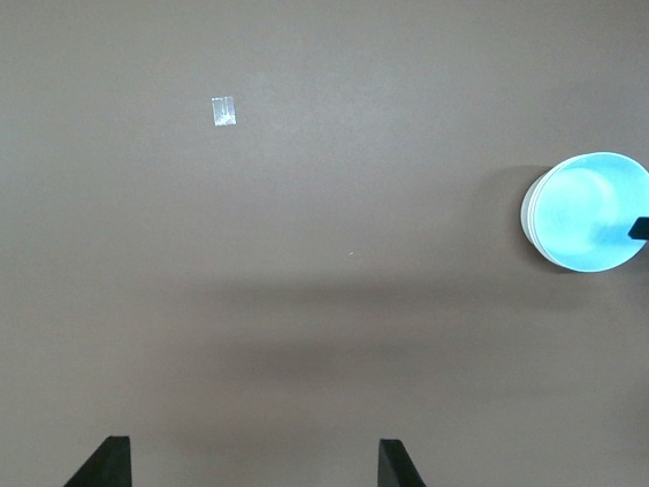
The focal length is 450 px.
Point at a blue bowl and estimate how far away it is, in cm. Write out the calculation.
Location: (581, 207)
Endpoints: (585, 154), (585, 271)
Size in pixels = 271 − 154 = 117 px
Physical size ≈ 12.4 cm
Distance = focal length × physical size ÷ size in pixels = 450 × 12.4 ÷ 117 = 47.7 cm
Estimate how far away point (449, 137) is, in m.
0.493
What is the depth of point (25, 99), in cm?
51.6
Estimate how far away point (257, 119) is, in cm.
50.3
